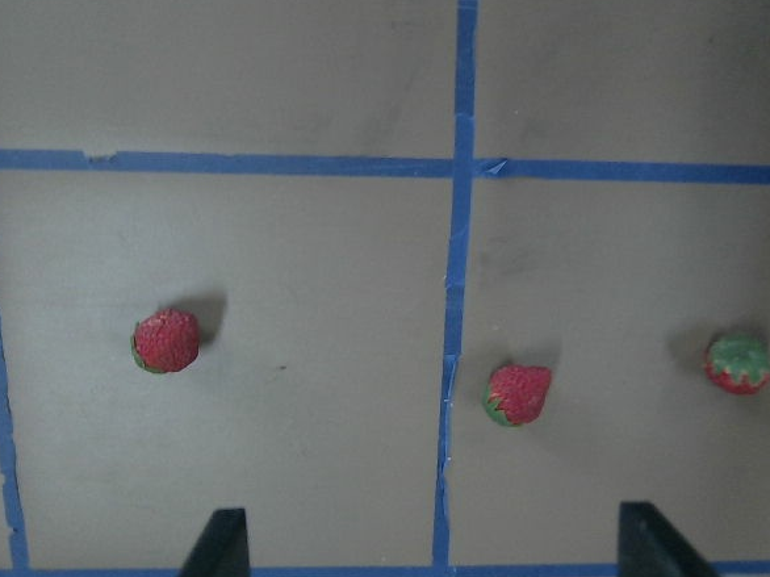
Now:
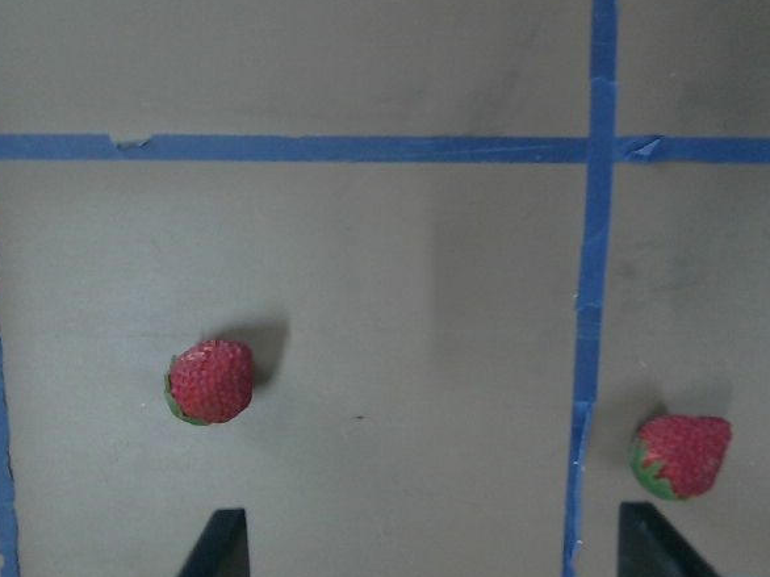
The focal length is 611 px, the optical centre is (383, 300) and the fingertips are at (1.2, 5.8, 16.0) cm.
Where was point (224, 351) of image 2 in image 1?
[175, 319]
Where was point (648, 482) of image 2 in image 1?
[491, 413]
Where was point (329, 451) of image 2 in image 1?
[259, 393]
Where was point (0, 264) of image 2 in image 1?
out of view
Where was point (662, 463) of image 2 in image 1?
[500, 399]
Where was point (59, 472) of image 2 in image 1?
[48, 410]
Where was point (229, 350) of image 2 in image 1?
[179, 318]
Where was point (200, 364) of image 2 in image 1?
[157, 329]
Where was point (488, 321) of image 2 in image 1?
[379, 296]
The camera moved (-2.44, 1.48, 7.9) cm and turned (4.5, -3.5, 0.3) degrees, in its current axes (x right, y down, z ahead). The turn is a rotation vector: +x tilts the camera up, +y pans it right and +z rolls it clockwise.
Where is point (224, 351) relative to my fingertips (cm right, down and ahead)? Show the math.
Same point in image 1: (175, 319)
Lens distortion: small
Without the rotation = (175, 319) rotated by (-4.5, 3.5, -0.3) degrees = (215, 367)
Disparity in y = 367 − 351 = 16 px
Pixels from centre = 367 − 300 = 67 px
Depth = (focal length × move down − pixels from centre × move ahead) ÷ disparity = (611 × 1.48 − 67 × 7.9) ÷ 16 = (904.28 − 529.3) ÷ 16 = 374.98 ÷ 16 = 23.4 cm
Right of the camera = (x − centre x) × depth ÷ focal length = (224 − 383) × 23.4 ÷ 611 = -6.1 cm
Down from the camera = (y − centre y) × depth ÷ focal length = (351 − 300) × 23.4 ÷ 611 = 2.0 cm
Offset = (right, down, depth) − fingertips = (-6.1, 2.0, 23.4) − (1.2, 5.8, 16.0) = (-7.3, -3.8, 7.4) cm
Would closing now pinch that exact spot? no
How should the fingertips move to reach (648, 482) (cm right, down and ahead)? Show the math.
Same point in image 1: (491, 413)
Lens distortion: small
Without the rotation = (491, 413) rotated by (-4.5, 3.5, -0.3) degrees = (533, 465)
Disparity in x = 533 − 648 = -115 px
Pixels from centre = 533 − 383 = 150 px
Depth = (focal length × move right − pixels from centre × move ahead) ÷ disparity = (611 × (-2.44) − 150 × 7.9) ÷ (-115) = (-1490.84 − 1185) ÷ (-115) = -2675.84 ÷ (-115) = 23.3 cm
Right of the camera = (x − centre x) × depth ÷ focal length = (648 − 383) × 23.3 ÷ 611 = 10.1 cm
Down from the camera = (y − centre y) × depth ÷ focal length = (482 − 300) × 23.3 ÷ 611 = 6.9 cm
Offset = (right, down, depth) − fingertips = (10.1, 6.9, 23.3) − (1.2, 5.8, 16.0) = (8.9, 1.1, 7.3) cm
Would closing now pinch that exact spot? no
